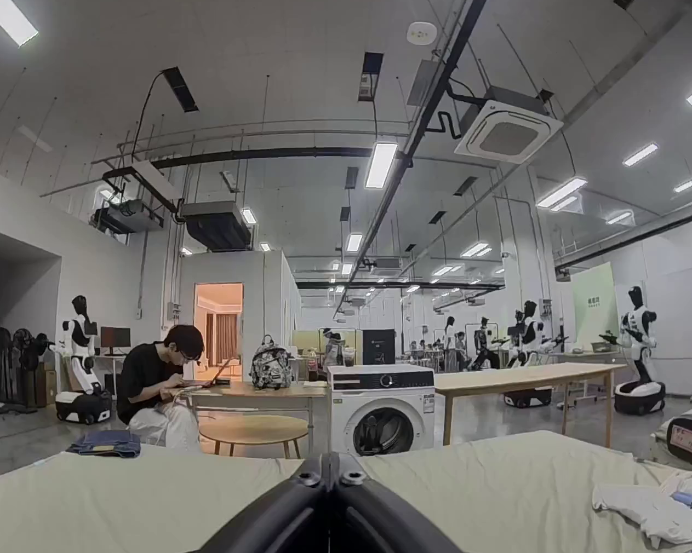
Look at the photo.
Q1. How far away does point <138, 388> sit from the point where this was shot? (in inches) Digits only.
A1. 58.0

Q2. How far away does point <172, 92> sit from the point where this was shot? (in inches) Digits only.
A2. 177.5

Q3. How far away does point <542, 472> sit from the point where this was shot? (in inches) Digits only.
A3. 28.7

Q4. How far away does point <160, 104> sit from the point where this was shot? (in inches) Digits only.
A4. 185.6

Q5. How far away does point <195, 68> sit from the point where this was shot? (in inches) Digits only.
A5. 161.7

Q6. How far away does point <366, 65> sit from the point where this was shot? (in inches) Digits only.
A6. 178.3

